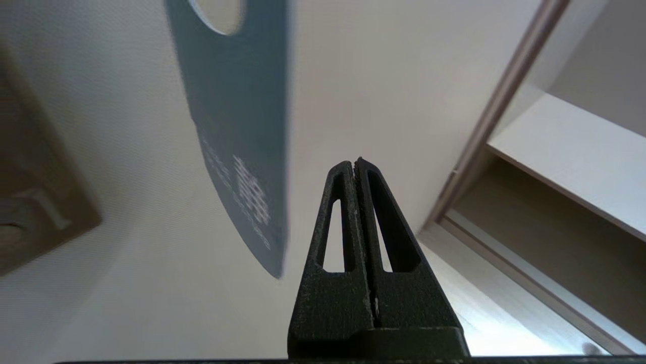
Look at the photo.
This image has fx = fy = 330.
(1) From the camera's point of view, is the spot at column 192, row 155 or the spot at column 485, row 223 farther away?
Solution: Checking the spot at column 485, row 223 against the spot at column 192, row 155, the farther from the camera turns out to be the spot at column 485, row 223.
(2) What's the depth of the spot at column 111, row 158 in this frame?
Solution: The depth at the spot at column 111, row 158 is 19 centimeters.
(3) Estimate depth: the spot at column 158, row 210.
Solution: From where the picture was taken, the spot at column 158, row 210 is about 24 centimeters away.
